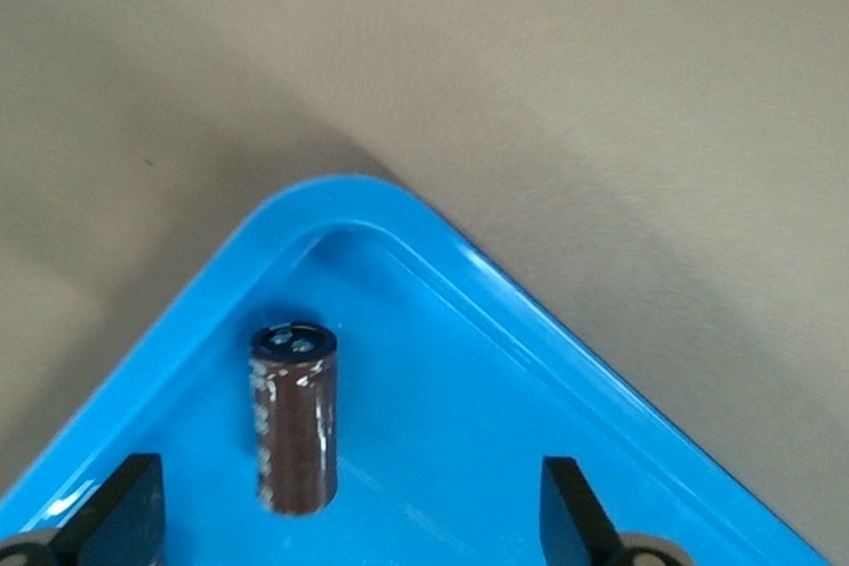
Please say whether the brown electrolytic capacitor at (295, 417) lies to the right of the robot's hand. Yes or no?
No

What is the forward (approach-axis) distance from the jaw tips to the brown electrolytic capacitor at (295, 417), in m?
0.043

